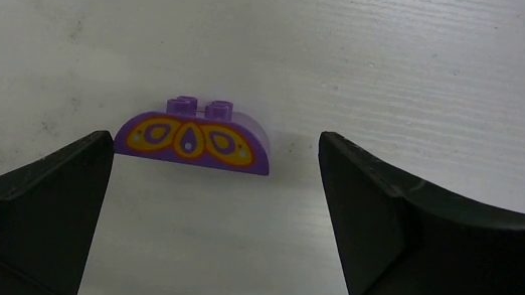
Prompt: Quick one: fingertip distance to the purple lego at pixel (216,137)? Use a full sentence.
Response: The separation between the fingertips and the purple lego at pixel (216,137) measures 0.2 cm.

